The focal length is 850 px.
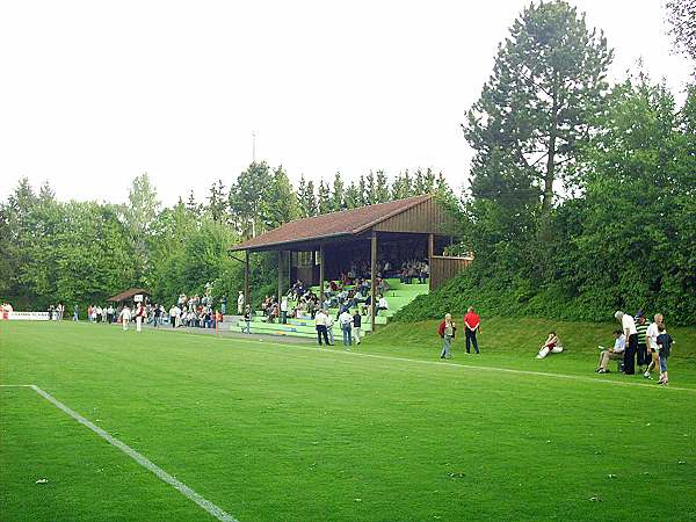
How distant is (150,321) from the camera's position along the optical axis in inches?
2726

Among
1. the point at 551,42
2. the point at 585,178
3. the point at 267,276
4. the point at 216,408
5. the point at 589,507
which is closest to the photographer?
the point at 589,507

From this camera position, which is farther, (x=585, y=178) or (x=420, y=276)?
(x=420, y=276)

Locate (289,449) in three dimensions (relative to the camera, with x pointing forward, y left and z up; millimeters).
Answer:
(9172, 634, -2040)

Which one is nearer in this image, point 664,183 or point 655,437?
point 655,437

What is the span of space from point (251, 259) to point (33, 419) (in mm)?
54891

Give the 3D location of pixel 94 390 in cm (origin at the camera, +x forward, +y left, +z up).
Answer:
(1481, 443, -226)

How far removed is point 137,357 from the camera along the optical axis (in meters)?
23.6

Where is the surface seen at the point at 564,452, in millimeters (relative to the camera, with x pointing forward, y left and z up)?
(9156, -2337, -2074)

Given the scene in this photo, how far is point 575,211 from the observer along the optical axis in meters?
33.3

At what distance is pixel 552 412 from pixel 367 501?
6.38 m

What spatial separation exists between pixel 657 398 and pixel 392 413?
551 cm

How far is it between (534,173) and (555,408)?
27.6 metres

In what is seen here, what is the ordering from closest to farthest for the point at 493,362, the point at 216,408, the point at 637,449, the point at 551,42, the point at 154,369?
the point at 637,449 → the point at 216,408 → the point at 154,369 → the point at 493,362 → the point at 551,42

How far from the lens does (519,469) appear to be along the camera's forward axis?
8.27 meters

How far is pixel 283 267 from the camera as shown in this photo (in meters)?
60.8

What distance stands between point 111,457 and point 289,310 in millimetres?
42236

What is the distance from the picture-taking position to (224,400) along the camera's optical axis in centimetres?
1352

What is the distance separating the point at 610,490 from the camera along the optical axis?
24.3 ft

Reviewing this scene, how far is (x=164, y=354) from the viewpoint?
2550 cm

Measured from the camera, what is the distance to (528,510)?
6.66 metres

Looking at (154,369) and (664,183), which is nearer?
(154,369)

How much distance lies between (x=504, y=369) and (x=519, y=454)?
510 inches
